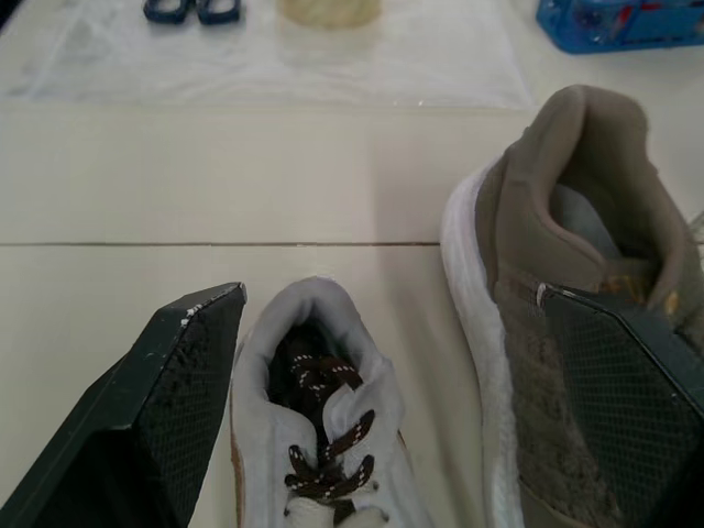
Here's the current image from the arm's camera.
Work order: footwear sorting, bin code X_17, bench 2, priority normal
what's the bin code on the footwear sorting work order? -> The bin code is X_17.
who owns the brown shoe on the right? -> Can't tell who owns it from a photo.
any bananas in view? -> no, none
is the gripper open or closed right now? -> It's open, with the two jaws well apart.
Taking the surface at [264, 512] as the closer one, how much farther is the surface at [199, 43]? -> 23.0 centimeters.
Would you say the surface at [195, 376] or the small white shoe at [320, 419] is farther from the camera? -> The small white shoe at [320, 419].
